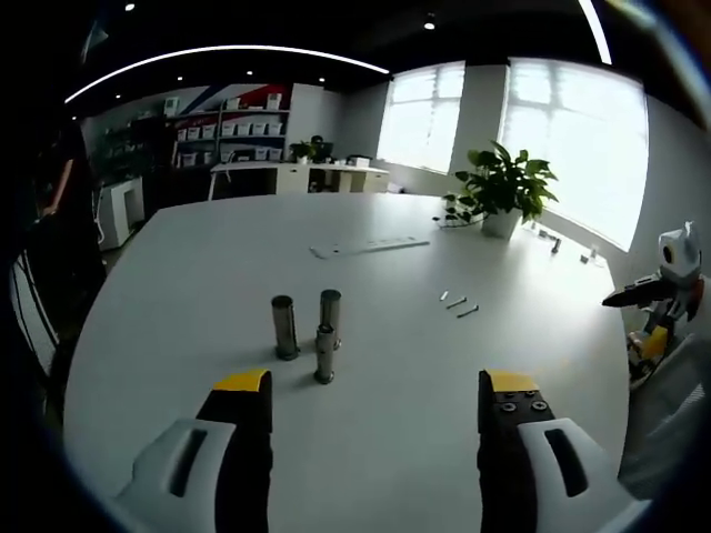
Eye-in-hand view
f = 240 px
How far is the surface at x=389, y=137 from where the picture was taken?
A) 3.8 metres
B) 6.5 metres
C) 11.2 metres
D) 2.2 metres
A
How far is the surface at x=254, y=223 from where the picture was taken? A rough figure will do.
0.5 metres.
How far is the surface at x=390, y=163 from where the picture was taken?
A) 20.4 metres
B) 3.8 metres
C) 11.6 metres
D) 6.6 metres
B
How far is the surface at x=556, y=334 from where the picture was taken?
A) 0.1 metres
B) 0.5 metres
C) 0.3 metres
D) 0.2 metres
C
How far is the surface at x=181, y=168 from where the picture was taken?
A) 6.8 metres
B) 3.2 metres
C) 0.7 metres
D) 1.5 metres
B
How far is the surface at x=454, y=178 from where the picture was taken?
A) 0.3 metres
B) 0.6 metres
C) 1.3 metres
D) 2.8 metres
D
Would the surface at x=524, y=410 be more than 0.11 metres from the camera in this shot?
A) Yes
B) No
B
